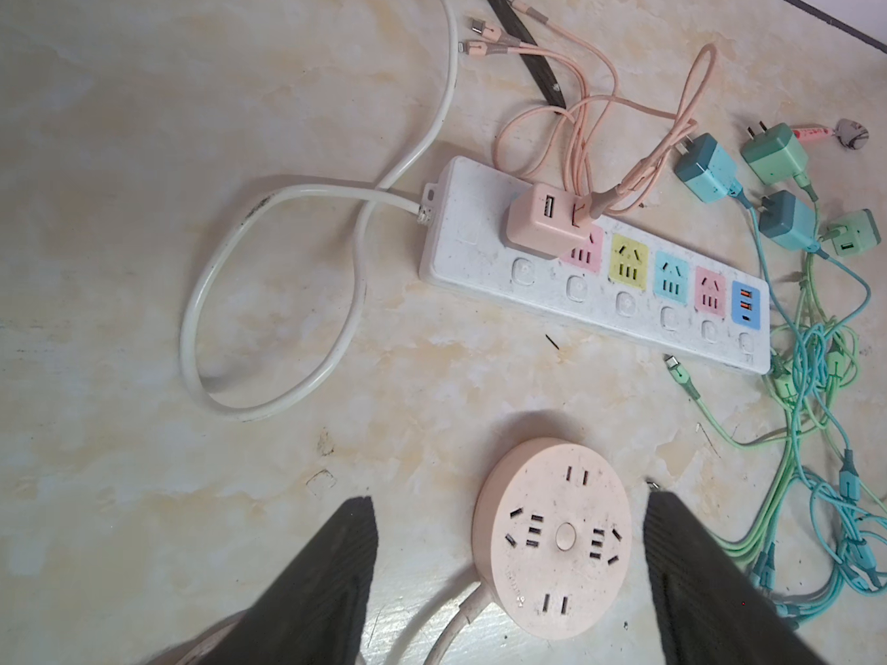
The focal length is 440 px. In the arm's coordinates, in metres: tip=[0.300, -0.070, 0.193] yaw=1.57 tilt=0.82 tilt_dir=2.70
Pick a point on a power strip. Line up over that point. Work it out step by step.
Power strip: pixel (462, 239)
Spot straight below the gripper: (376, 443)
Offset right in the image ≈ 0.040 m
Offset up in the image ≈ 0.113 m
Image right, in the arm's axes = (cos(yaw), sin(yaw)) = (cos(1.57), sin(1.57)) = (0.001, 1.000)
Image up, in the arm's axes = (-sin(yaw), cos(yaw)) = (-1.000, 0.001)
Move = offset right * image right + offset up * image up = 0.040 * (0.001, 1.000) + 0.113 * (-1.000, 0.001) = (-0.113, 0.040) m
Goal = tip + move = (0.300, -0.070) + (-0.113, 0.040) = (0.187, -0.030) m
Length of the move = sqrt((-0.113)^2 + 0.040^2) = 0.120 m
Lined up before moving (within 0.02 m)? 0.120 >= 0.02, so no
